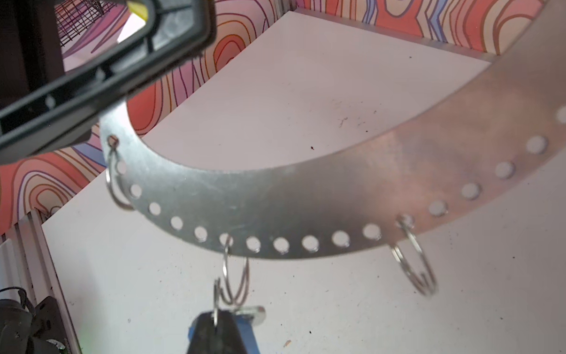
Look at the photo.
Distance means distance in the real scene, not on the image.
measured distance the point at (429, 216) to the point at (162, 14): 8.4 cm
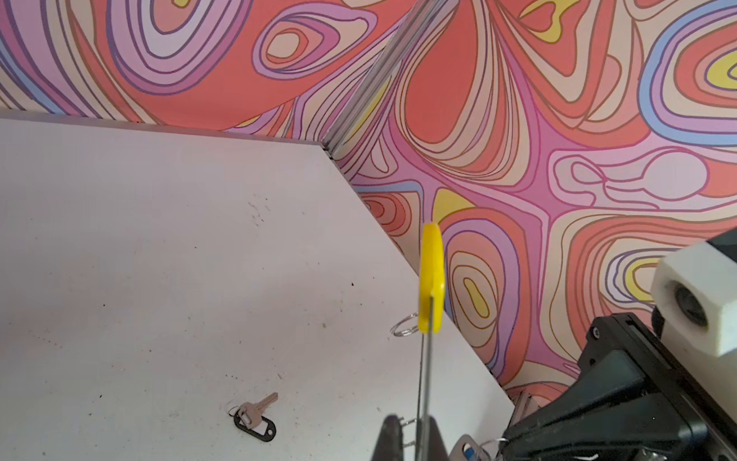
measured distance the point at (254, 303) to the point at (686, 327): 48.3 cm
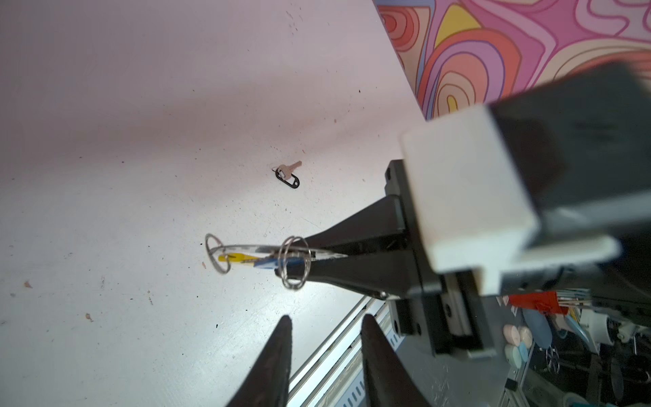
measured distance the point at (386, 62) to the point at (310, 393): 72.1 cm
